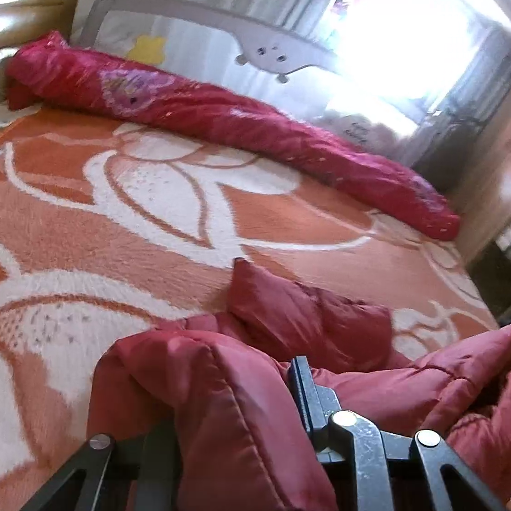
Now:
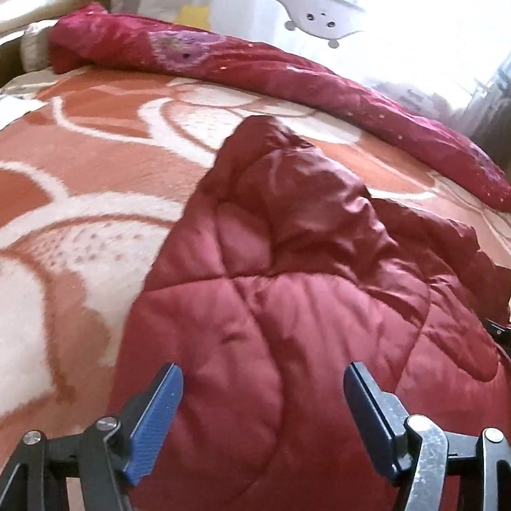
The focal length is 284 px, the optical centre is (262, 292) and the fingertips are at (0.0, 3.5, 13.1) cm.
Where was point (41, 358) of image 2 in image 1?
[18, 431]
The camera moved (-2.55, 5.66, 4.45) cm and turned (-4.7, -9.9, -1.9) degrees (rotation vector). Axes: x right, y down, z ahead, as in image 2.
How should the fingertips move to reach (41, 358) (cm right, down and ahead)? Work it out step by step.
Same point in image 1: (18, 431)
Lens distortion: too large to triangulate
Depth by eye ≈ 17.1 cm
Right of the camera ≈ -17.7 cm
Down from the camera ≈ 5.3 cm
Offset = (right, down, depth) − fingertips = (-17.7, 5.3, 17.1) − (0.0, 3.5, 13.1) = (-17.7, 1.8, 4.0) cm
Between the fingers? no
